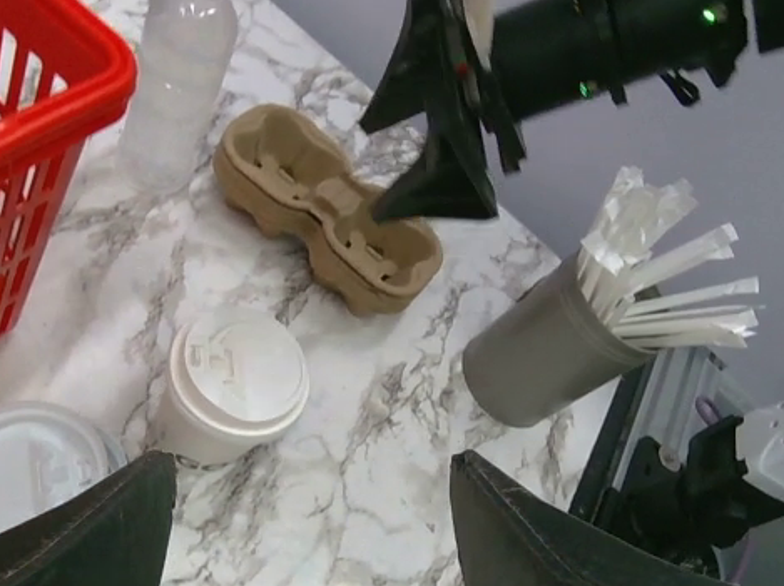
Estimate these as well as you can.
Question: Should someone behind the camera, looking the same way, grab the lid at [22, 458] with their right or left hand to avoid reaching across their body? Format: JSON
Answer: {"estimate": "left"}

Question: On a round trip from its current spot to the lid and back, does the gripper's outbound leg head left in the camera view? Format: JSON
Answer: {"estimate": "yes"}

